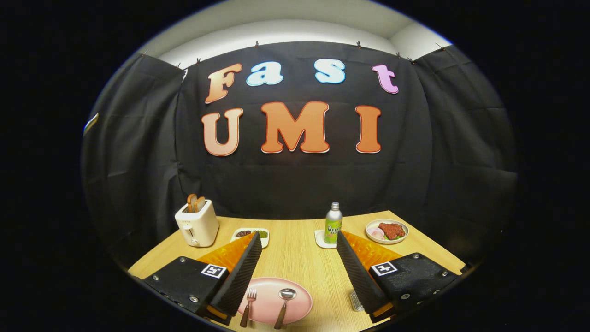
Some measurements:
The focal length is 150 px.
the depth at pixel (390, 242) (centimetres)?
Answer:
43
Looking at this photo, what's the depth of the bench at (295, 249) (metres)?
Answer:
0.49
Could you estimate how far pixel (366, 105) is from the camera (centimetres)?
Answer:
72
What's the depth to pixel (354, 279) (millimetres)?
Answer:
76
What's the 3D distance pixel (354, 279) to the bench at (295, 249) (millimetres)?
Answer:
474
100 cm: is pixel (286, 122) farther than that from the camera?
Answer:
No
